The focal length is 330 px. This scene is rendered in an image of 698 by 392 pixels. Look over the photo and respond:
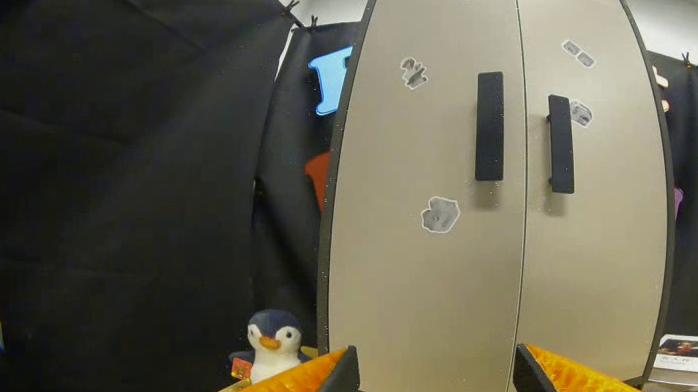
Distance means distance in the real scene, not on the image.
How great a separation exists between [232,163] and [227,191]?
10.8 cm

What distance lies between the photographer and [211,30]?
805 mm

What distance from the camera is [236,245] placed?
3.562 ft

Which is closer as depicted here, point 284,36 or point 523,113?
point 523,113

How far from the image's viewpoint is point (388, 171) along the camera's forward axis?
16.95 inches

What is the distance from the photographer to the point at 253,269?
1183 millimetres

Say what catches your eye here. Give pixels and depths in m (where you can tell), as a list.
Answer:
- toy penguin (275, 343): 0.538 m
- book (685, 353)
- cabinet (495, 185)

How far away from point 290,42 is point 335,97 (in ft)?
1.49

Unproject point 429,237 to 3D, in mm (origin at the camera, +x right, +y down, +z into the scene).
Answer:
(96, 57, 380)

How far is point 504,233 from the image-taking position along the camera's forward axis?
331mm

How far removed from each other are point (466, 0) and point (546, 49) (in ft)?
0.58

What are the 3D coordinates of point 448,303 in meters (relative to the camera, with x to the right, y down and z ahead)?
(0.112, 0.145, 0.350)

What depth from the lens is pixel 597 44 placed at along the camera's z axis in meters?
0.34

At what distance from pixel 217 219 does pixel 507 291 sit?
0.92 meters

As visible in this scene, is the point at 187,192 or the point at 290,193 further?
the point at 290,193

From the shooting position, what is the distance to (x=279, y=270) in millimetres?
1185

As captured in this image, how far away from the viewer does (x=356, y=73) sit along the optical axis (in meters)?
0.50

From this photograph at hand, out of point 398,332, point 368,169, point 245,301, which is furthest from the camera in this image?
point 245,301
